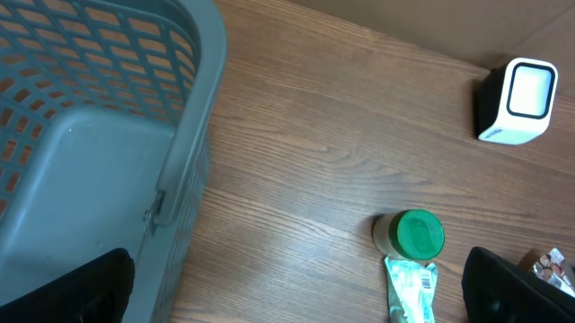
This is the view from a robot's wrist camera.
For the grey basket at (92, 128) to end up horizontally centred in the image, which way sideways does it need to move? Right.
In the picture, would the grey basket at (92, 128) be moved right or left to get to the jar at (408, 230)? Right.
Is the jar at (408, 230) more than 78 mm wide from edge to edge? No.
